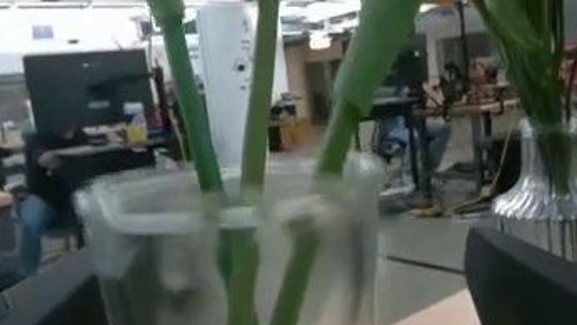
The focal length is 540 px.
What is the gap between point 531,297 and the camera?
87mm

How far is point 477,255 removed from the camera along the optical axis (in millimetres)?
105

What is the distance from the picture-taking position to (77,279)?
3.07 inches

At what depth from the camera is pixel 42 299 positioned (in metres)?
0.071

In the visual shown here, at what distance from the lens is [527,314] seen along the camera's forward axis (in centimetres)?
8.8

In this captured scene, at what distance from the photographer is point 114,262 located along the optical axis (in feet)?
0.271

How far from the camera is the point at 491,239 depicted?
0.100 metres

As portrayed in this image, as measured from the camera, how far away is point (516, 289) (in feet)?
0.300
